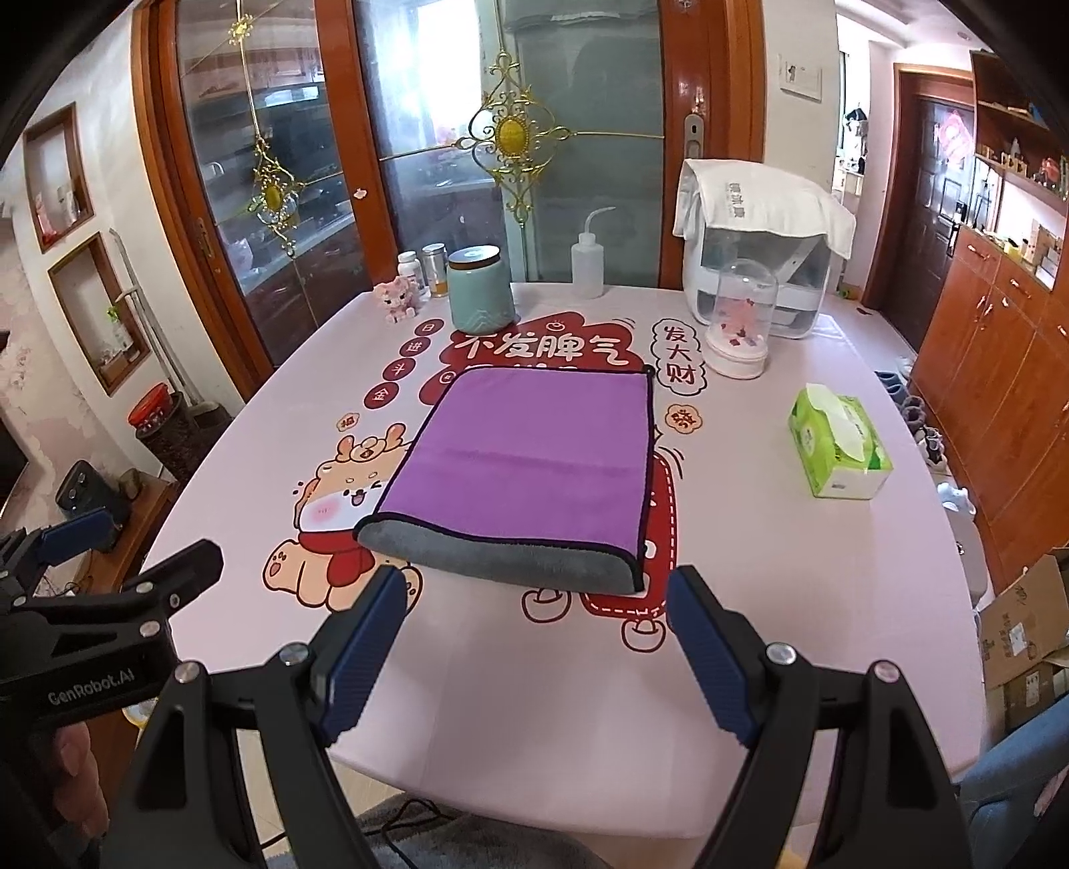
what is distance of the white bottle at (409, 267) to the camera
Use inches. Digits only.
31.0
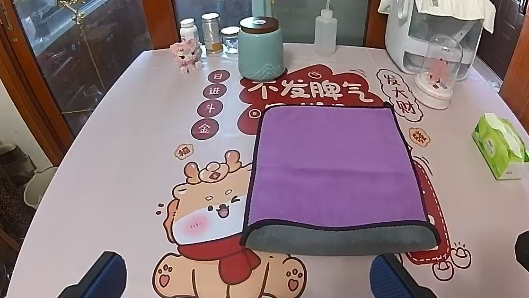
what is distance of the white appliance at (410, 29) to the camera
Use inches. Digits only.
22.8
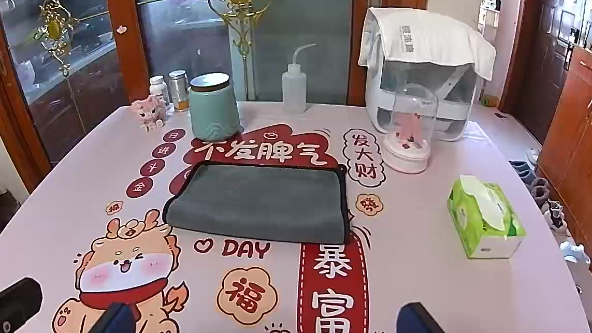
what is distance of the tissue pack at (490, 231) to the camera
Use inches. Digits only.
15.6
